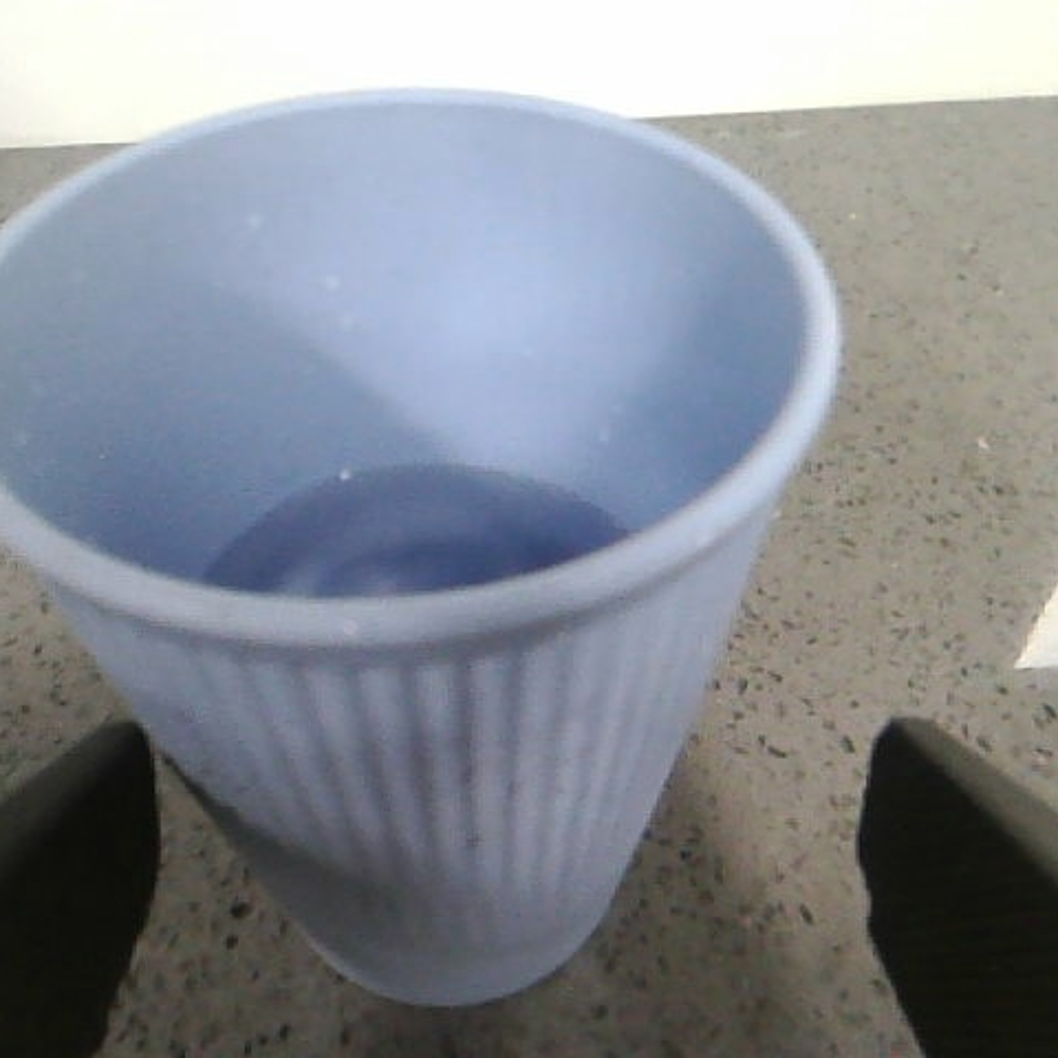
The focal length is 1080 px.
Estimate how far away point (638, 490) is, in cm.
14.1
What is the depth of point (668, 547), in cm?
7.8
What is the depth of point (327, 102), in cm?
12.6
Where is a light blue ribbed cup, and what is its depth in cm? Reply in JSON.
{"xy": [287, 296], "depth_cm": 13.2}
